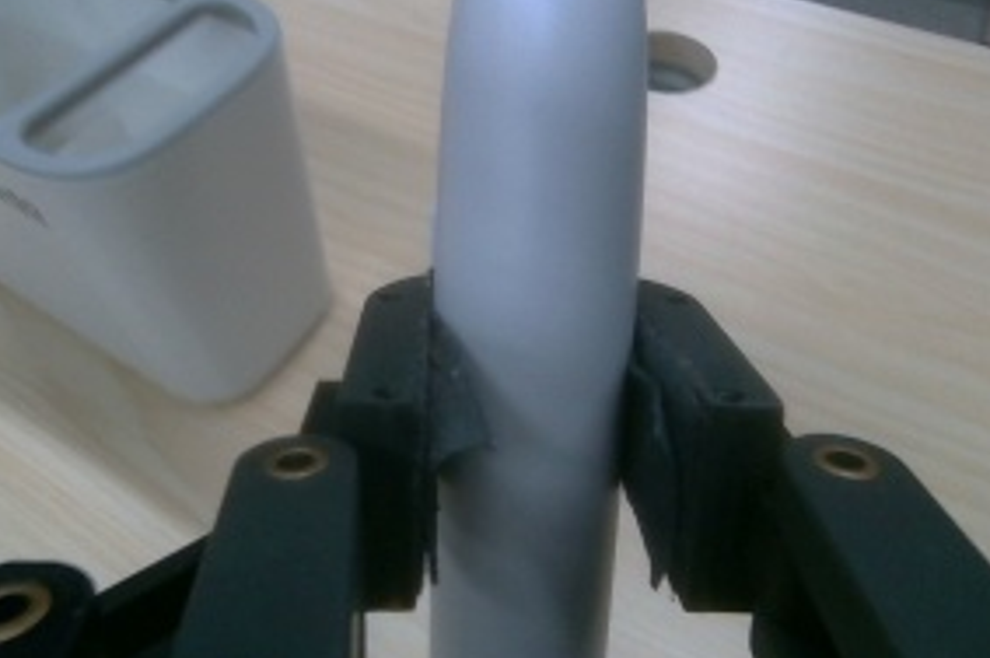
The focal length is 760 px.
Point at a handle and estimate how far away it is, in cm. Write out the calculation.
Location: (529, 218)
Edges: (430, 280), (633, 293)
Size in the image = sqrt((633 - 430)^2 + (293 - 280)^2) = 203 px
True size: about 2.4 cm
Distance = focal length * true size / size in the image = 760 * 2.4 / 203 = 9.0 cm
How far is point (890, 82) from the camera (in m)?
0.353
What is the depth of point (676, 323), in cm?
9.0
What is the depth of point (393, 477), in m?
0.072
